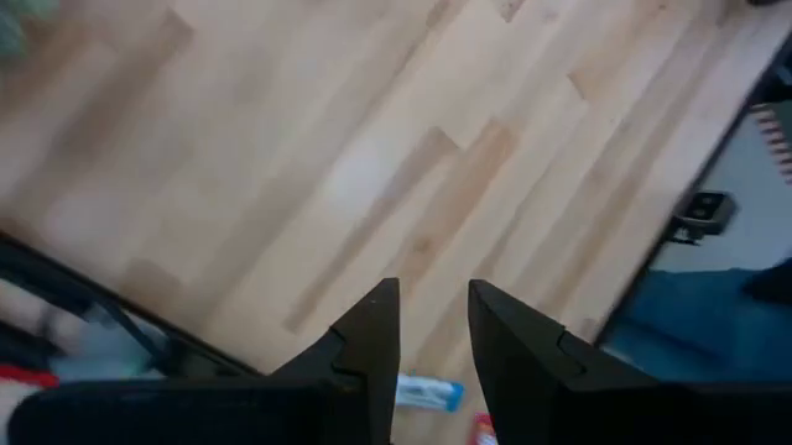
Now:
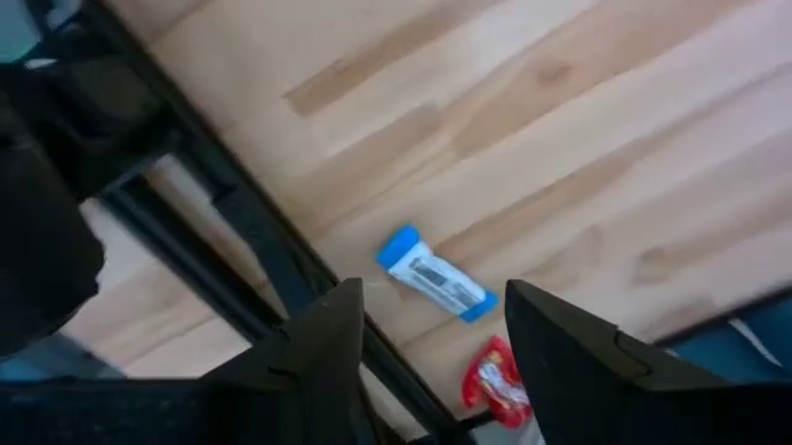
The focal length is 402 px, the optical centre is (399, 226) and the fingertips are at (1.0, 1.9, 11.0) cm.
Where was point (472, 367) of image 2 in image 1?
[472, 440]
